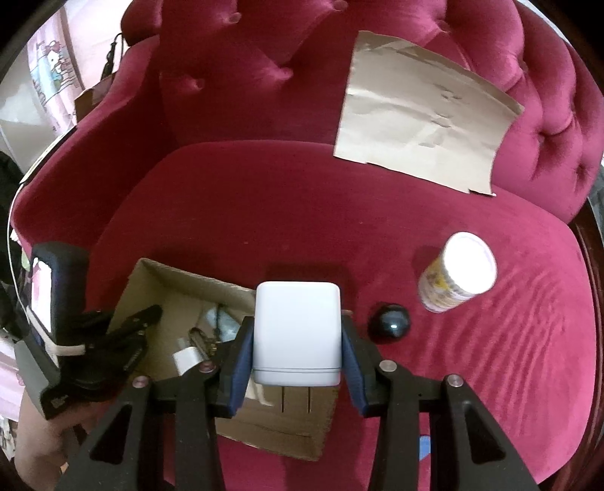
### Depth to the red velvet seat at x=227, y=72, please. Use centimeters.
31.2

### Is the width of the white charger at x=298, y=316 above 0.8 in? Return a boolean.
True

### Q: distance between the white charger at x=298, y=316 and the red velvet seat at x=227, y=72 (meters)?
0.453

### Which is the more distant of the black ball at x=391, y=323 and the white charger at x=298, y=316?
black ball

